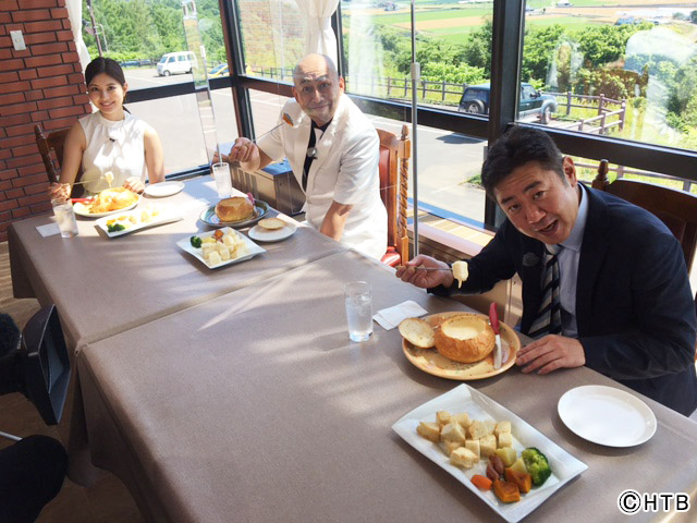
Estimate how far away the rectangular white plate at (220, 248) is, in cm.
180.3
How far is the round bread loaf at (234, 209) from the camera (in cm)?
205.3
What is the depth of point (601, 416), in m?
0.979
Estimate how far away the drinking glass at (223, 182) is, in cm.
230.3
